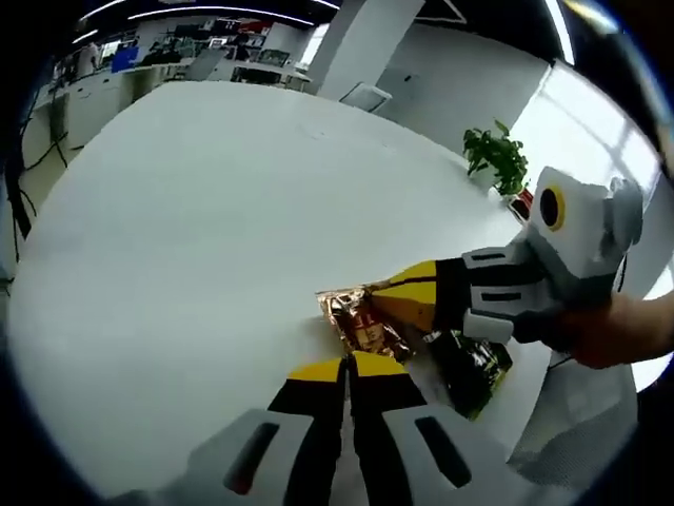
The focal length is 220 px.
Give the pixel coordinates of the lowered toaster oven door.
I can't tell, because I don't see any lowered toaster oven door.
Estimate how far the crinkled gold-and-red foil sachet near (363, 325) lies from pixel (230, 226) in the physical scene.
~13.6 cm
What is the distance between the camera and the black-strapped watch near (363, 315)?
I can't see the black-strapped watch here.
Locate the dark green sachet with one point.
(471, 364)
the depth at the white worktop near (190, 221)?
~15.9 cm
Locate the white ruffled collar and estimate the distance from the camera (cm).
I can't answer that: there isn't a white ruffled collar in the photo.
